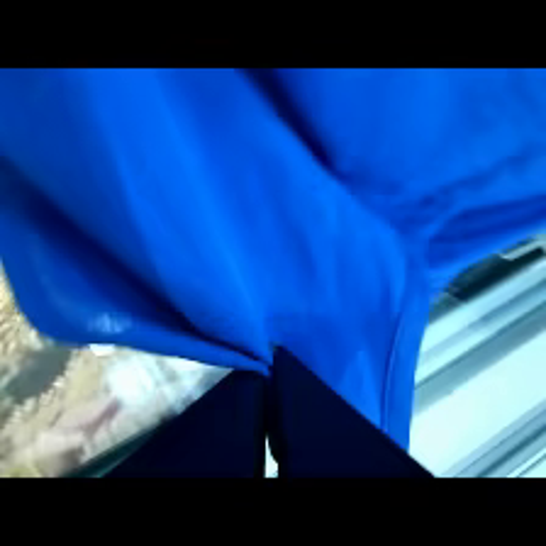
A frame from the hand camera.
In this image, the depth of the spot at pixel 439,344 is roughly 32.3 cm.
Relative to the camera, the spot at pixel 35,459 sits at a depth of 24.1 cm.
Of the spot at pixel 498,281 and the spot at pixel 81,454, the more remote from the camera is the spot at pixel 498,281.
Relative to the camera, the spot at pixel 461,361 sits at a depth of 33.0 cm.
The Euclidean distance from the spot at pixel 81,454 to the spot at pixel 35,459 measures 2.0 cm.
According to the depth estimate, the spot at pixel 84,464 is 25.6 cm from the camera.
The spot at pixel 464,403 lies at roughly 33.6 cm from the camera.
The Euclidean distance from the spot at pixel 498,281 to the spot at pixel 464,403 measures 7.2 cm.
